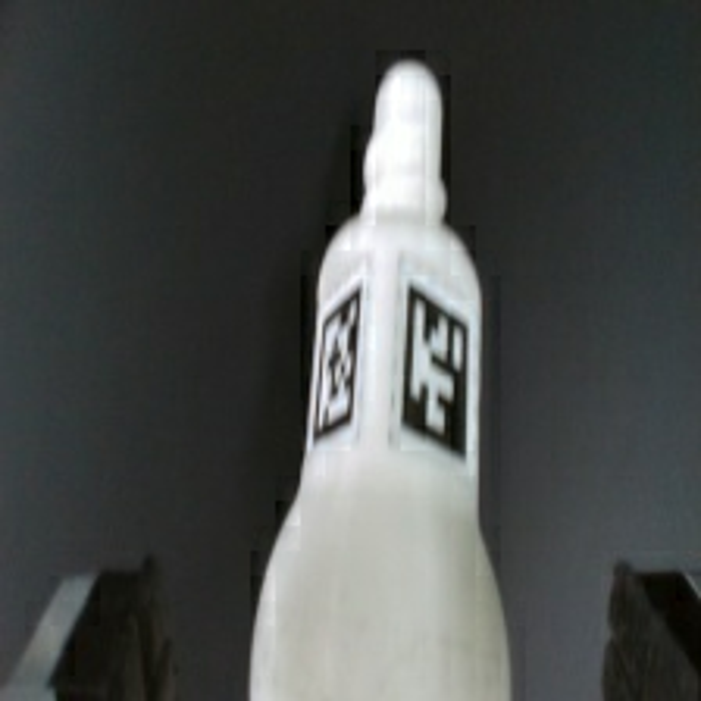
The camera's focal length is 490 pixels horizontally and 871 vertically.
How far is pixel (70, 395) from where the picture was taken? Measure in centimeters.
Around 15.3 cm.

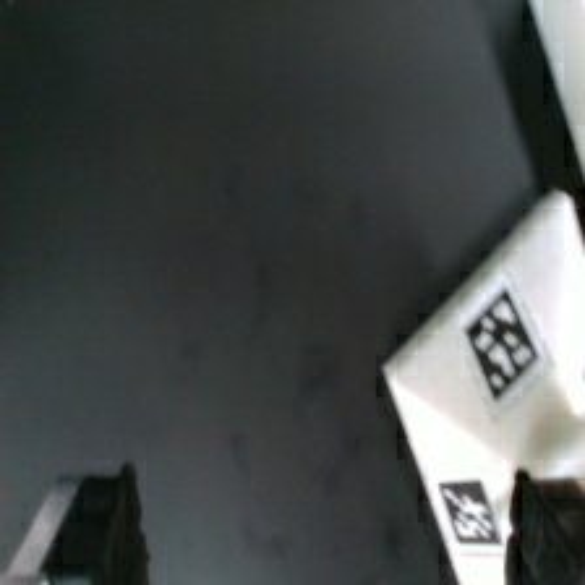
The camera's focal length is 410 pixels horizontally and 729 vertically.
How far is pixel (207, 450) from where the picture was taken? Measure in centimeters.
Around 19.3 cm.

